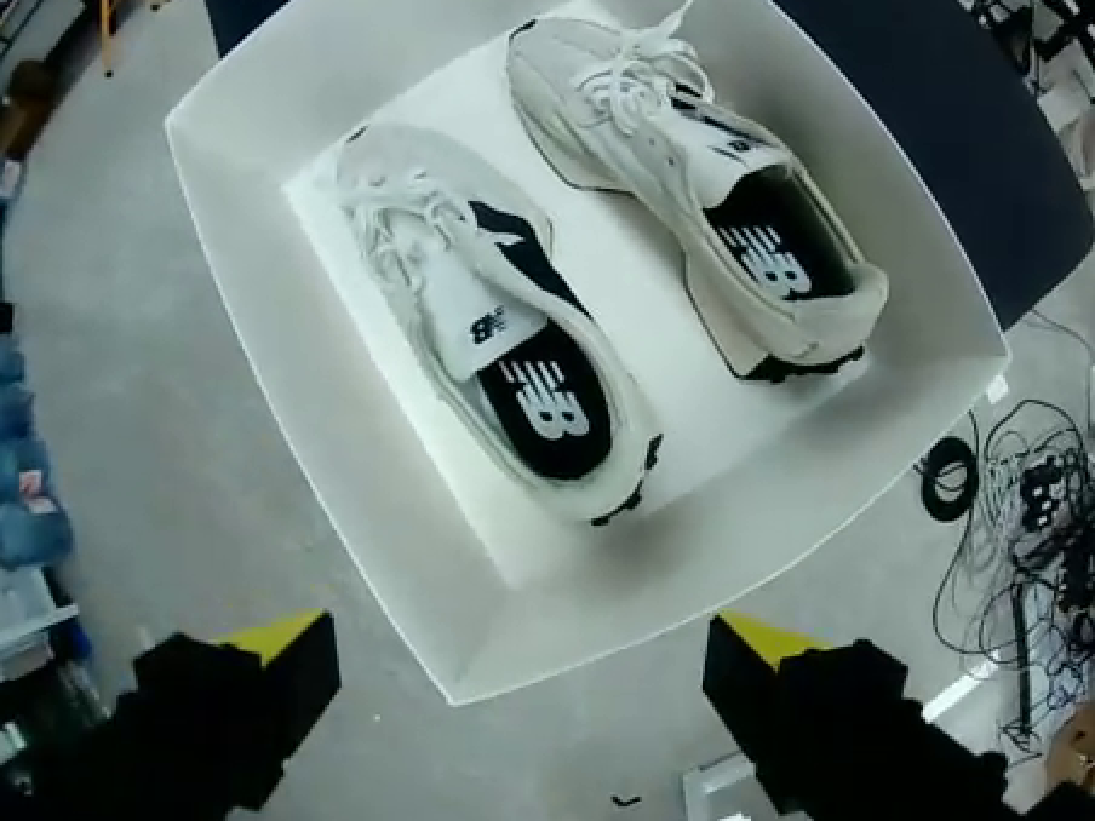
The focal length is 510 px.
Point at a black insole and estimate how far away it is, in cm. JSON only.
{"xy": [543, 391], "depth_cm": 27.9}
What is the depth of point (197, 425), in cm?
134.2
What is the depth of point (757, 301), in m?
0.22
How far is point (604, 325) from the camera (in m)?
0.32
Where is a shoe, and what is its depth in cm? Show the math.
Pixel: (451, 236)
Endpoints: (420, 360), (563, 283)
Size in pixels = √((563 - 420)² + (360 - 283)²) = 162 px
True size ≈ 8.4 cm
Depth = focal length · true size / size in pixels = 510 · 8.4 / 162 = 26.4 cm
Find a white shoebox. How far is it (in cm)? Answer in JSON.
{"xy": [507, 596], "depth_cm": 33.0}
